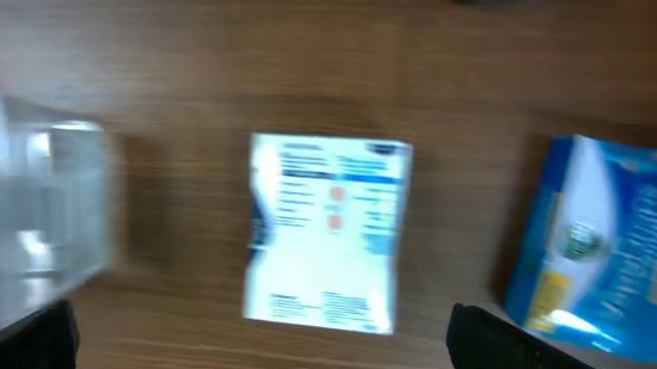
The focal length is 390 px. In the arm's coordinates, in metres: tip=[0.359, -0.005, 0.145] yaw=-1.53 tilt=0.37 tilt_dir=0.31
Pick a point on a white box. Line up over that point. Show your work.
White box: pixel (326, 231)
Going straight down, the gripper lands at: (296, 226)
Offset right in the picture ≈ 0.017 m
Offset up in the picture ≈ -0.002 m
Picture right, in the arm's axes = (cos(yaw), sin(yaw)) = (cos(-1.53), sin(-1.53)) = (0.041, -0.999)
Picture up, in the arm's axes = (-sin(yaw), cos(yaw)) = (0.999, 0.041)
Move = offset right · picture right + offset up · picture up = 0.017 · (0.041, -0.999) + (-0.002) · (0.999, 0.041) = (-0.001, -0.017) m
Target = tip + move = (0.359, -0.005) + (-0.001, -0.017) = (0.358, -0.022) m
Length of the move = √((-0.001)² + (-0.017)²) = 0.017 m
Lined up already (within 0.02 m)? 0.017 < 0.02, so yes
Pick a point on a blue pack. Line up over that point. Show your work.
Blue pack: pixel (579, 252)
Going straight down, the gripper lands at: (296, 226)
Offset right in the picture ≈ 0.152 m
Offset up in the picture ≈ -0.012 m
Picture right, in the arm's axes = (cos(yaw), sin(yaw)) = (cos(-1.53), sin(-1.53)) = (0.041, -0.999)
Picture up, in the arm's axes = (-sin(yaw), cos(yaw)) = (0.999, 0.041)
Move = offset right · picture right + offset up · picture up = 0.152 · (0.041, -0.999) + (-0.012) · (0.999, 0.041) = (-0.006, -0.152) m
Target = tip + move = (0.359, -0.005) + (-0.006, -0.152) = (0.353, -0.157) m
Length of the move = √((-0.006)² + (-0.152)²) = 0.152 m
Lined up already (within 0.02 m)? 0.152 ≥ 0.02, so no
